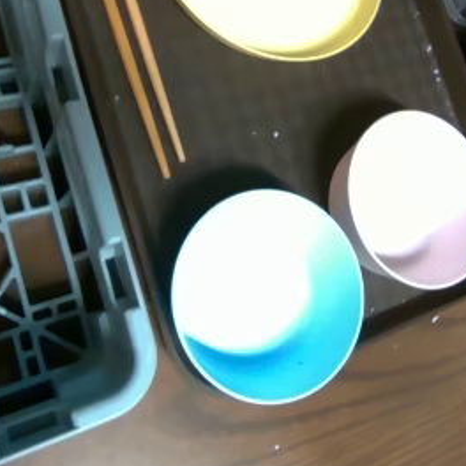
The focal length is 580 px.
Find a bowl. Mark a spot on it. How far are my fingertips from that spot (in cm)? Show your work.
Where the fingertips would meet: pixel (231, 387), depth ~ 9.5 cm
Bowl: pixel (265, 283), depth ~ 36.9 cm
Forward = object depth - fingertip depth = 36.9 - 9.5 = 27.4 cm
Right of the fingertips ~ 1.9 cm
Down from the fingertips ~ 3.0 cm
Distance = sqrt(forward**2 + right**2 + down**2) = sqrt(27.4**2 + 1.9**2 + 3.0**2) = 27.6 cm
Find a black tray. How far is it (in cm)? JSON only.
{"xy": [274, 115], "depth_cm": 40.1}
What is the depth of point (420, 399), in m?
0.404
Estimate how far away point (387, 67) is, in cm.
44.9
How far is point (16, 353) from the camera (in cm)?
30.1
